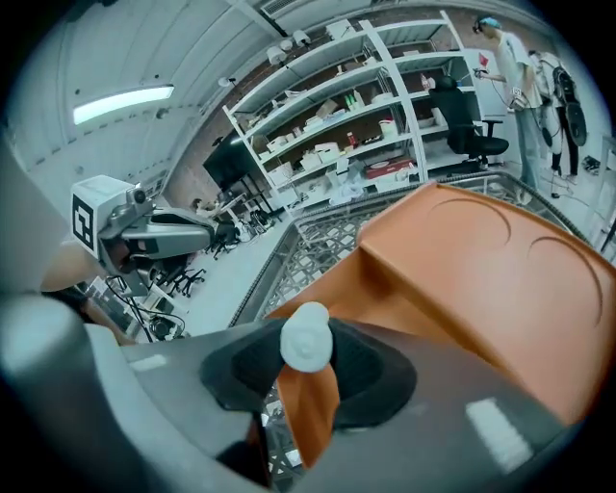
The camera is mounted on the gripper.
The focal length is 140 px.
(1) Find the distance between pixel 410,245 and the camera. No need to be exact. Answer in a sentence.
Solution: The camera is 11 cm from pixel 410,245.
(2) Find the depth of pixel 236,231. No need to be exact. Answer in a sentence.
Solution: The camera is 268 cm from pixel 236,231.
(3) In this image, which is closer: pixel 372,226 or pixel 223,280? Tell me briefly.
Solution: pixel 372,226
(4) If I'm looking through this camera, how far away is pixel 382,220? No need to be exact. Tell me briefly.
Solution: Estimated at 14 cm.
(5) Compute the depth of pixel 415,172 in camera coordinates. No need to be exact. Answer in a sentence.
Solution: The depth is 147 cm.
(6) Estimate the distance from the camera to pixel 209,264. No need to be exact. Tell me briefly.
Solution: Roughly 279 cm from the viewpoint.
